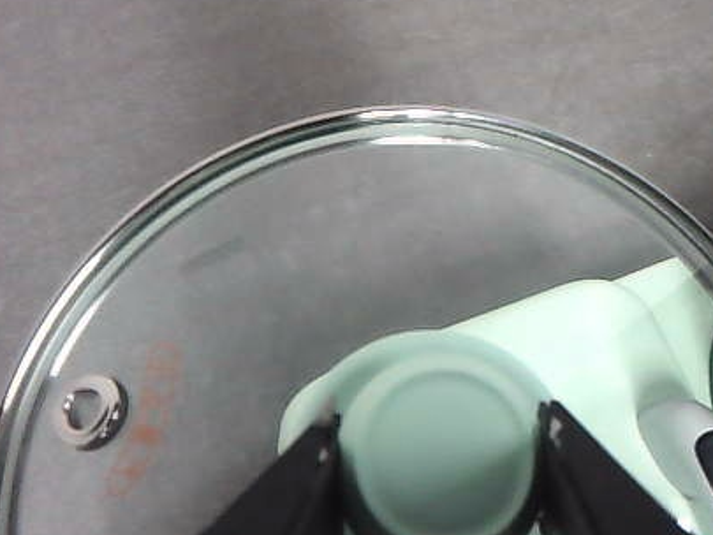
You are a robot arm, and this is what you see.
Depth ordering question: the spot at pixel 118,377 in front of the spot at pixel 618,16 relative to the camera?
yes
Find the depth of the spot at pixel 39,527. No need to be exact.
around 154 millimetres
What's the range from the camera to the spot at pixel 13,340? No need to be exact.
around 421 millimetres
